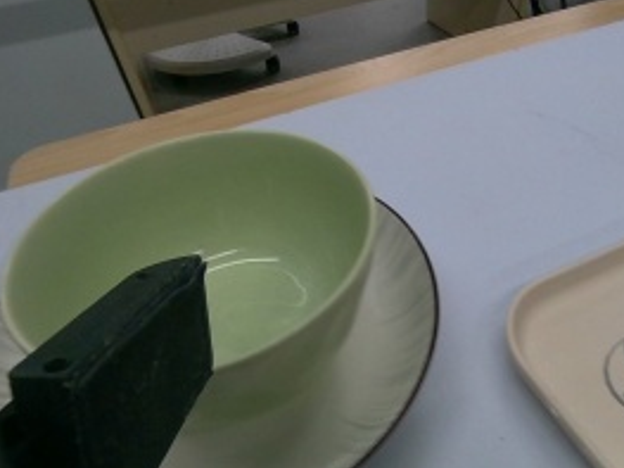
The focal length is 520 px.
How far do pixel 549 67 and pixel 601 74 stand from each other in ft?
0.127

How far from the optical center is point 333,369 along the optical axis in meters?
0.203

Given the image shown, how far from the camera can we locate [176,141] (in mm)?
216

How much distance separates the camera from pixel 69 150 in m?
0.435

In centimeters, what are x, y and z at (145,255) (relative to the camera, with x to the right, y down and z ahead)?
(-6.7, 0.9, 22.3)

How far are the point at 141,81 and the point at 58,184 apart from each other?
39.55 inches

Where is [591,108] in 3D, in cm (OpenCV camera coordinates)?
(19.1, -8.7, 33.2)

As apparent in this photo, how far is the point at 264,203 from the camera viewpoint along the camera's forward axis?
0.228 metres

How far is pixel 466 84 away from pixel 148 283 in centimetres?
34.8

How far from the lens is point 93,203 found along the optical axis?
0.681ft

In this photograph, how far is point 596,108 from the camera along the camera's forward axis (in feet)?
1.086

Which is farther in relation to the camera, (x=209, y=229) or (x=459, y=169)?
(x=459, y=169)

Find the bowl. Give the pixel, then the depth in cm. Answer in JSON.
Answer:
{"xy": [231, 236], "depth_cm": 23.6}

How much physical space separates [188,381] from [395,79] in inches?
15.81

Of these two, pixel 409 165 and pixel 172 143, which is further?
pixel 409 165

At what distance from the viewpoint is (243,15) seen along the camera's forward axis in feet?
4.209

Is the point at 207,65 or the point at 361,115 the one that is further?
the point at 207,65

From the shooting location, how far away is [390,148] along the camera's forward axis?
12.96 inches
